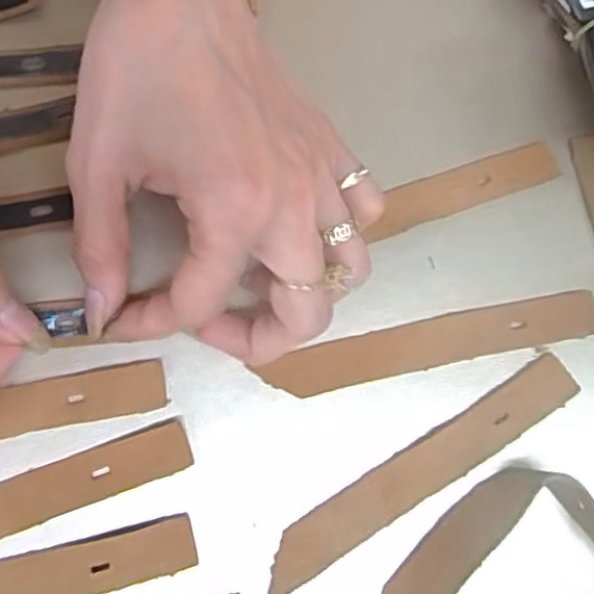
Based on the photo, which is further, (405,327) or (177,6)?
(405,327)

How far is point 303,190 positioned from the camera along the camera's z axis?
19.9cm

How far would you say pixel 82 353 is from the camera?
23.6cm

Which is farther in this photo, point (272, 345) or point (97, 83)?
point (272, 345)

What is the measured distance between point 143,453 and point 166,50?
0.134m

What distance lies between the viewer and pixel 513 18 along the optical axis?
0.913 ft

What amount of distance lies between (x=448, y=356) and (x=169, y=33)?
0.147m

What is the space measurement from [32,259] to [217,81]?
105mm

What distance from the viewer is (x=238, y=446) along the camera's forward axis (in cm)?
23.7

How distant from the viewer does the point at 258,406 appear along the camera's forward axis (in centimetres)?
24.0

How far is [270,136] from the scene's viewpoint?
0.193 metres

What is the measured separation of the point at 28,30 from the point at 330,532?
0.738 ft

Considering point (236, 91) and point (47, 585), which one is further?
point (47, 585)

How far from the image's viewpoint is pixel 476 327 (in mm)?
251

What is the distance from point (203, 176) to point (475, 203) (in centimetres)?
12.5

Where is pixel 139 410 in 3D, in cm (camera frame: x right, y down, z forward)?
(-5.5, 3.9, 23.5)

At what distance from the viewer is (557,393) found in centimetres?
25.0

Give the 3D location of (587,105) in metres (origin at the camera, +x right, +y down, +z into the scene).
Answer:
(0.116, -0.078, 0.269)

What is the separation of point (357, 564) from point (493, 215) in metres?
0.134

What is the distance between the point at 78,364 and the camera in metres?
0.235

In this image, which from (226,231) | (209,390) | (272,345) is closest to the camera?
(226,231)

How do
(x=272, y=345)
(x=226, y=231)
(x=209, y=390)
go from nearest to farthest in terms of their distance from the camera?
(x=226, y=231), (x=272, y=345), (x=209, y=390)

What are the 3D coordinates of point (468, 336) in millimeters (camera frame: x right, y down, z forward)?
(61, 13, 250)
